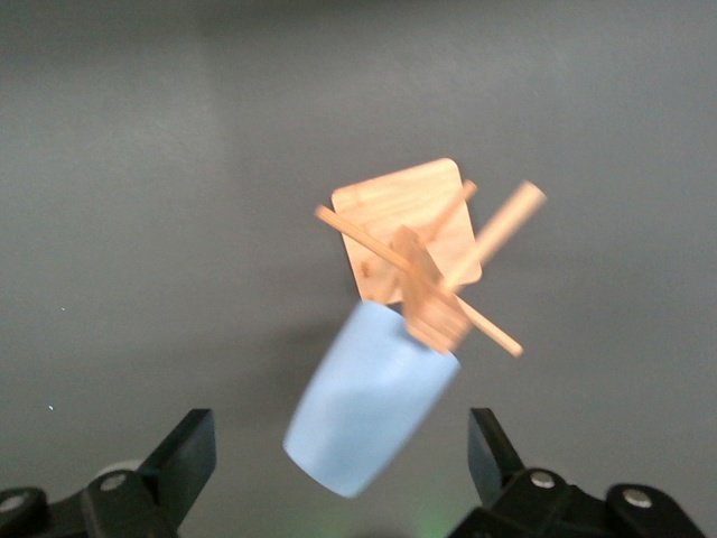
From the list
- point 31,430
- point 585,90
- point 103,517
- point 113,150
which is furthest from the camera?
point 31,430

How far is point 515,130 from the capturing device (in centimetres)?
52.8

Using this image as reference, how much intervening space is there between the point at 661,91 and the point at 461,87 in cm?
23.8

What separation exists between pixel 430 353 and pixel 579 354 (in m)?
0.424

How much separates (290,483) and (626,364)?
50.9 centimetres

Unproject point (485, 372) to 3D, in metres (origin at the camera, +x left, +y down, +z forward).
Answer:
(-0.171, 0.141, 0.597)

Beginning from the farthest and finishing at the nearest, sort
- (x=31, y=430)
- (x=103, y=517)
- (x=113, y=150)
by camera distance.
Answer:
(x=31, y=430) > (x=113, y=150) > (x=103, y=517)

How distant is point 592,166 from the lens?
534mm

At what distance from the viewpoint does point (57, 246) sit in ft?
1.911

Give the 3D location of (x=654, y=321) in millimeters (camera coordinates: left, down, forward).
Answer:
(-391, 67, 572)

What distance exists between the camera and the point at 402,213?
54.5 centimetres

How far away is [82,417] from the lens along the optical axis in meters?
0.636

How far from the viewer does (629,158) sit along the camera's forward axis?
530mm

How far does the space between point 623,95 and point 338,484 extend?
53.7cm

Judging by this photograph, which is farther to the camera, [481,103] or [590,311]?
[590,311]

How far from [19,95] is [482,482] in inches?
26.99

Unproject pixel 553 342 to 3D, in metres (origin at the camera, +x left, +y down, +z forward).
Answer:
(-0.260, 0.097, 0.584)

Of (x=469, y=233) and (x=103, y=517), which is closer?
(x=103, y=517)

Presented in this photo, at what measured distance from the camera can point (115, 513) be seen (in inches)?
3.59

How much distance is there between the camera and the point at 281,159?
21.52 inches

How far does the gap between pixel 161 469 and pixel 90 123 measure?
0.574m

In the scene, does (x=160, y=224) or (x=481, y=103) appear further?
(x=160, y=224)

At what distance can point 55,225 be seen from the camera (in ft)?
1.893
